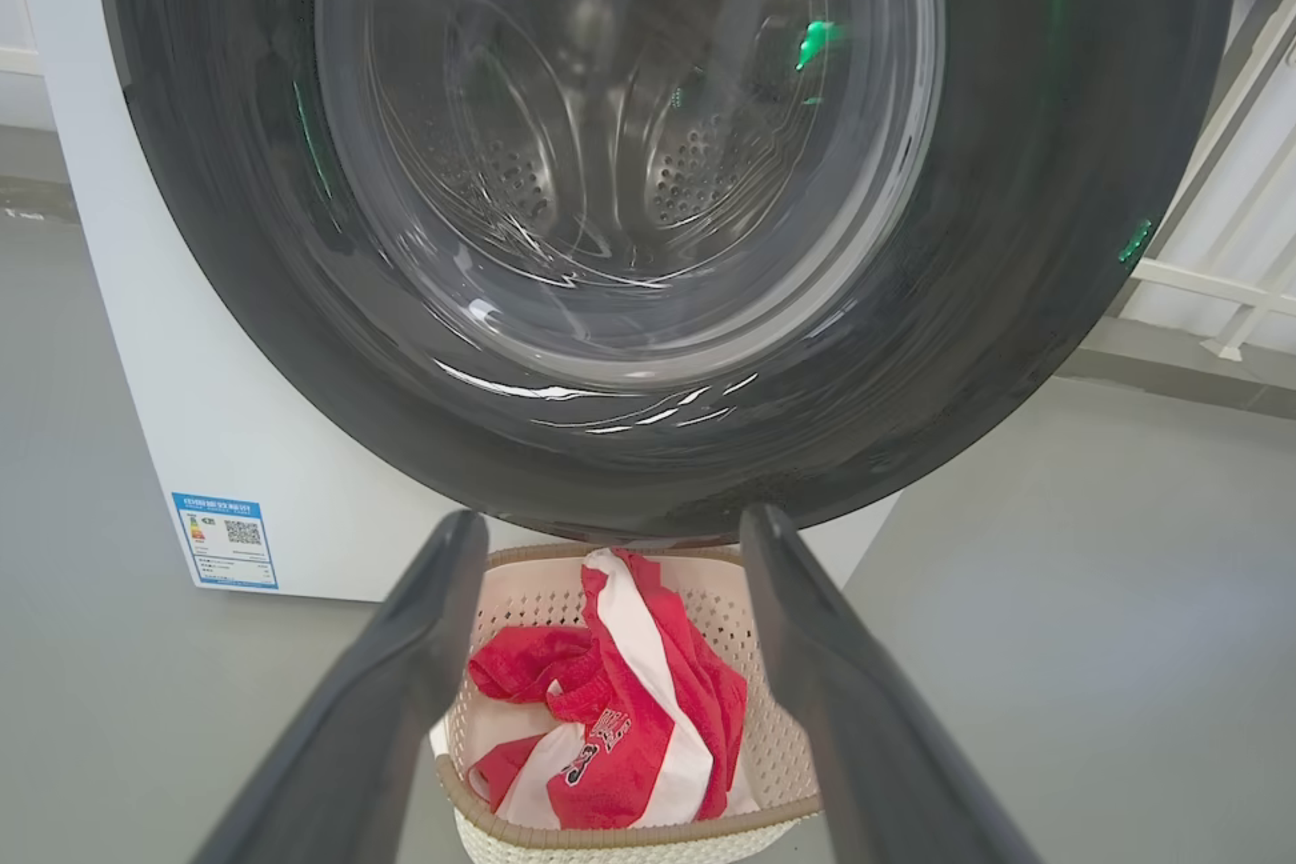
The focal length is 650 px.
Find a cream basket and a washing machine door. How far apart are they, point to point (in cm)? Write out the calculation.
Cream basket: at (626, 842), depth ~ 37.0 cm
Washing machine door: at (199, 224), depth ~ 35.1 cm
Gap across the image ~ 42.4 cm
Depth gap = 37.0 - 35.1 = 1.9 cm
Distance = sqrt(gap across the image**2 + depth gap**2) = sqrt(42.4**2 + 1.9**2) = 42.4 cm
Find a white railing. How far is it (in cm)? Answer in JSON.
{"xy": [1292, 156], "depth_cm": 124.6}
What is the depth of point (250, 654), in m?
0.58
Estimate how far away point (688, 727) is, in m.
0.43
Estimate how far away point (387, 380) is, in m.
0.41
